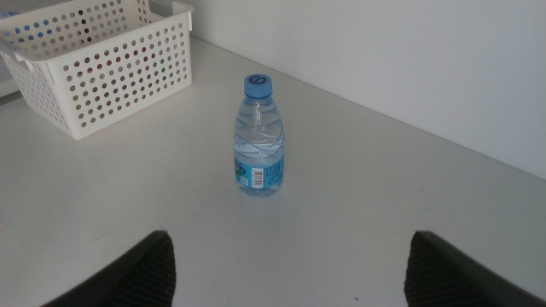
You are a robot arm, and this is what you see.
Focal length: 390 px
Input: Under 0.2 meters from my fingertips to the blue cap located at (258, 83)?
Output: Nope.
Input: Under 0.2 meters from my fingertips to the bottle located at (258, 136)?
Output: Nope.
